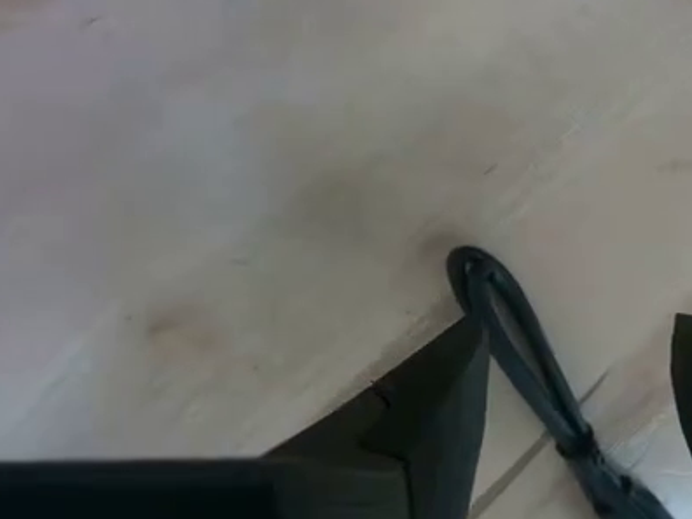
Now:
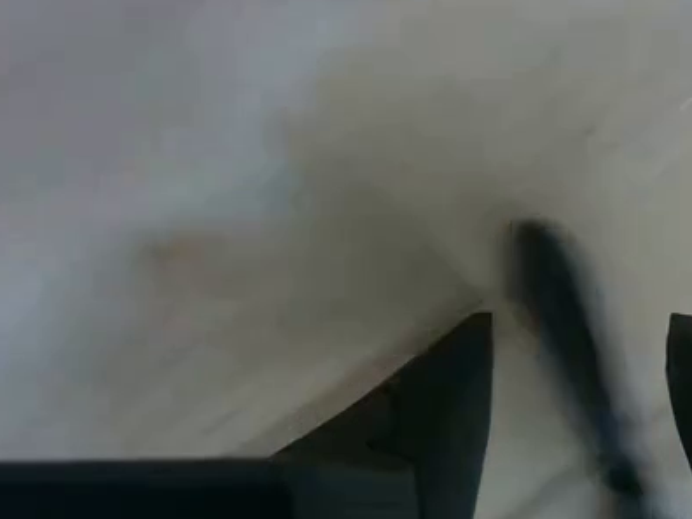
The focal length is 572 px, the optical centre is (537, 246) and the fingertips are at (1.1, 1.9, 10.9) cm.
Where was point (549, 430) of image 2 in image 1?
[518, 414]
